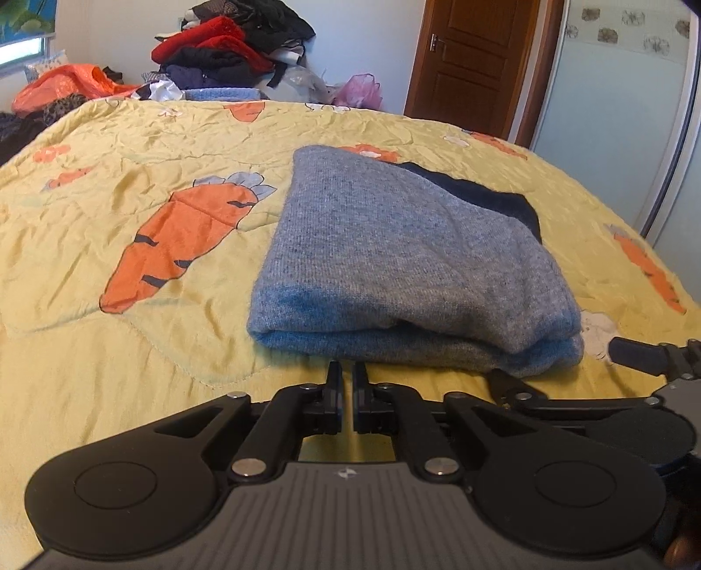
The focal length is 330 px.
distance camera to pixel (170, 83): 0.700 metres
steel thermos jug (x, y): Not visible
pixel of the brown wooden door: (473, 61)
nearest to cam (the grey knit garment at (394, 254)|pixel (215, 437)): Pixel (215, 437)
